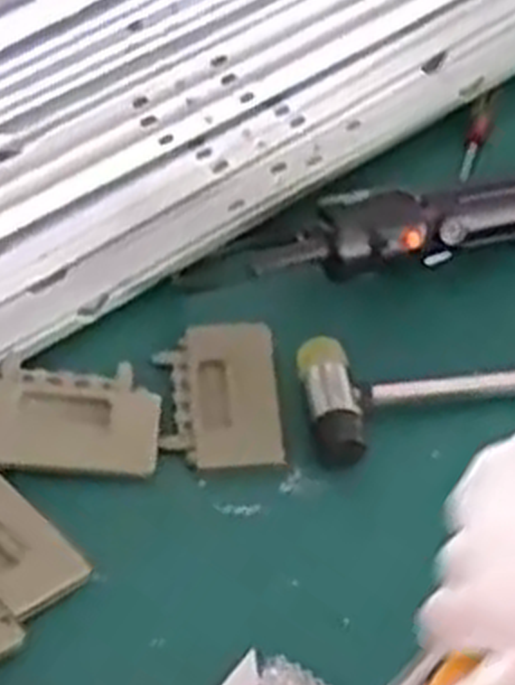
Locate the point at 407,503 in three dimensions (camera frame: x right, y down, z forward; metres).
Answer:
(0.070, 0.075, 0.556)

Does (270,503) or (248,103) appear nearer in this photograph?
(270,503)

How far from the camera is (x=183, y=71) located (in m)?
0.66

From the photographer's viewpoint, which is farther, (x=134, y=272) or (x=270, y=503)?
(x=134, y=272)

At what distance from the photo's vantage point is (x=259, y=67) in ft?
2.18

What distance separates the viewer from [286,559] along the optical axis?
528mm

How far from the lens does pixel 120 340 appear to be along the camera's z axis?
602 millimetres

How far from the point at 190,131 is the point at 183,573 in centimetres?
23.8

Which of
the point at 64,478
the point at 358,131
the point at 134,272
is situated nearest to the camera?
the point at 64,478

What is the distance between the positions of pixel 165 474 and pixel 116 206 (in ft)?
0.48

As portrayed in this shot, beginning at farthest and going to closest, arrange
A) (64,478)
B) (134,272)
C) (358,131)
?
(358,131)
(134,272)
(64,478)

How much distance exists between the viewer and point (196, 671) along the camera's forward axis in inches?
19.67

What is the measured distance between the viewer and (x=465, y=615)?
366 millimetres

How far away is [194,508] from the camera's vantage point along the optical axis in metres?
0.55

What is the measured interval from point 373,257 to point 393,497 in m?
0.12

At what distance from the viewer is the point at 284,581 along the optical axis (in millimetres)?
520

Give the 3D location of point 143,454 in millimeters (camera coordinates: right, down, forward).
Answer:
(-53, 52, 557)

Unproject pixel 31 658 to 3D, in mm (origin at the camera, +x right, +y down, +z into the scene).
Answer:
(-95, 132, 496)

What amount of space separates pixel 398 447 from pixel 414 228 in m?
0.11

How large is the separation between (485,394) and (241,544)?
0.14m

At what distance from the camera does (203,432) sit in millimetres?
569

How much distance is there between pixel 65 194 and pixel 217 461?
162 millimetres

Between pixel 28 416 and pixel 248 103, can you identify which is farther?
pixel 248 103
